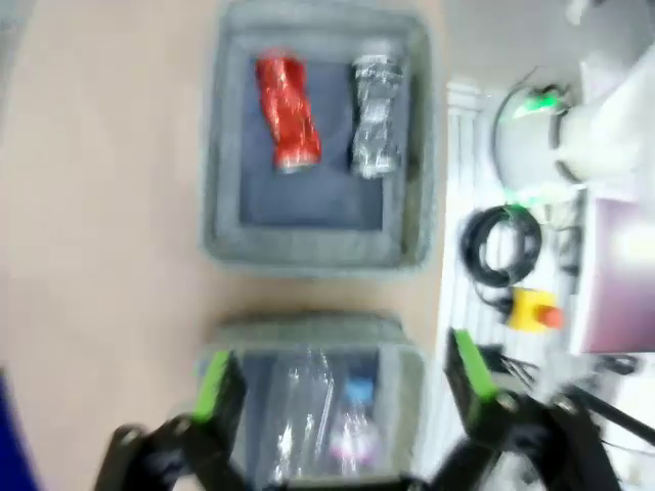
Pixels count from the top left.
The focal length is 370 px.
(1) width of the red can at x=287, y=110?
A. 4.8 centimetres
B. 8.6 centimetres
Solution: A.
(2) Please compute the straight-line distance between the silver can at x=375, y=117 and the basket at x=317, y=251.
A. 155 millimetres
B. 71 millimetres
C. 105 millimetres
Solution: A.
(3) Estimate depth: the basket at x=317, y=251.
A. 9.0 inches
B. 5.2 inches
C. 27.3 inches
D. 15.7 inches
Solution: D.
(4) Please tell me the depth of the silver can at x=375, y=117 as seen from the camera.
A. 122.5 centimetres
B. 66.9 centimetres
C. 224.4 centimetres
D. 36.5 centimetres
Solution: D.
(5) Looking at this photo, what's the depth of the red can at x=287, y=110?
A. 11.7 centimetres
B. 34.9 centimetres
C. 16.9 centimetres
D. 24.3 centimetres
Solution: B.
